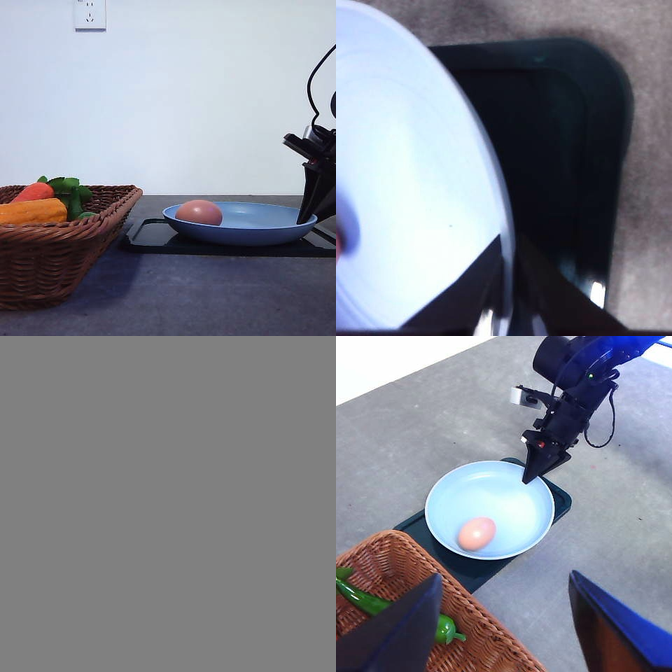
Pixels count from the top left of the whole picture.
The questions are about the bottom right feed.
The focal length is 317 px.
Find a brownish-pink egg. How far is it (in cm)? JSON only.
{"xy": [476, 533], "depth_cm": 45.5}
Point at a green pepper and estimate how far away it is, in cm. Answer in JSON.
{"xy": [368, 601], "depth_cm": 38.3}
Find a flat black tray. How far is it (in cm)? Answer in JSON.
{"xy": [560, 500], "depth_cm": 54.8}
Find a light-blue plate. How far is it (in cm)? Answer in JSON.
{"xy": [487, 489], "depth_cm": 55.8}
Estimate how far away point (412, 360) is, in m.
0.81
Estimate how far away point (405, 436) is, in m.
0.66
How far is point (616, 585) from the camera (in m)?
0.45
